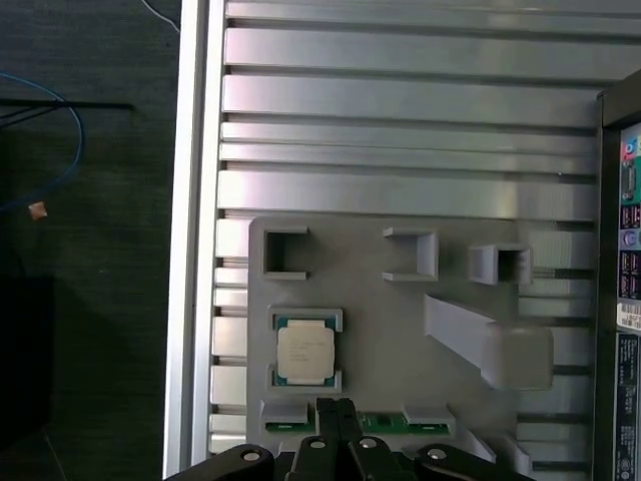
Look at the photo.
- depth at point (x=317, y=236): 32 cm.
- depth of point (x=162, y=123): 117 cm.
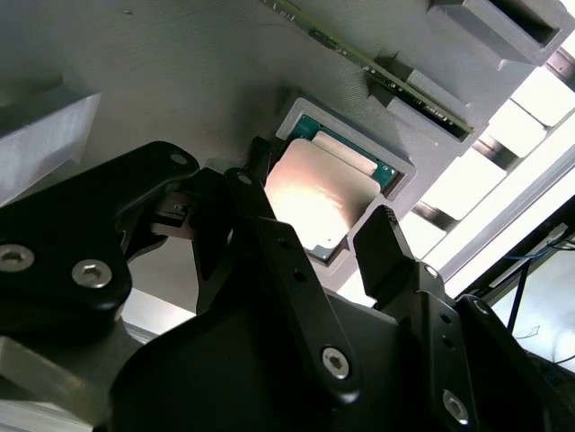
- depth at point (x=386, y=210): 14 cm.
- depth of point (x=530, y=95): 15 cm.
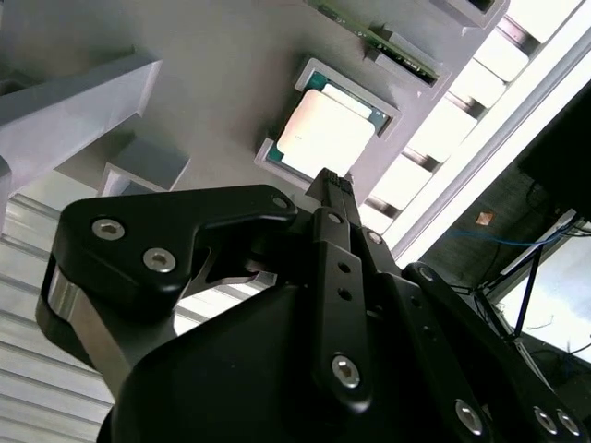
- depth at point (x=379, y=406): 7 cm.
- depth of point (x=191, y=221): 9 cm.
